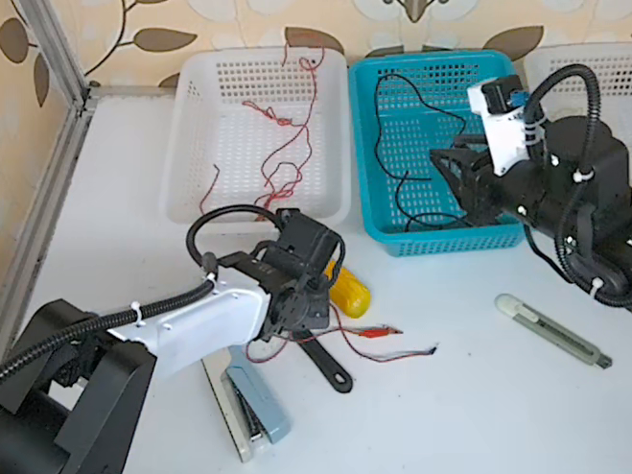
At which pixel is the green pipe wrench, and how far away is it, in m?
(342, 381), 0.898 m
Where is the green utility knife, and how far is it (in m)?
(506, 303), 0.964 m
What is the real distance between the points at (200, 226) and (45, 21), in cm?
52.5
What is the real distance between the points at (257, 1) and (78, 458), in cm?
80.6
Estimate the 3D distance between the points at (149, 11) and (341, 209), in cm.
48.1
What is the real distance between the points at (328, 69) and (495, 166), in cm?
51.1
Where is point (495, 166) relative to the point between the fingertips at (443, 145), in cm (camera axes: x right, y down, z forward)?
4.0, 2.3, -9.5
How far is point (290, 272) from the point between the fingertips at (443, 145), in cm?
21.7
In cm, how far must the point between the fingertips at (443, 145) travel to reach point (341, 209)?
22.1
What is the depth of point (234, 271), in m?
0.66
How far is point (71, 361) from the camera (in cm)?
51.0
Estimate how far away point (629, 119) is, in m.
1.18
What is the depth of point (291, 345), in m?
0.93
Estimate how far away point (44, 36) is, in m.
1.16
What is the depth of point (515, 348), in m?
0.93
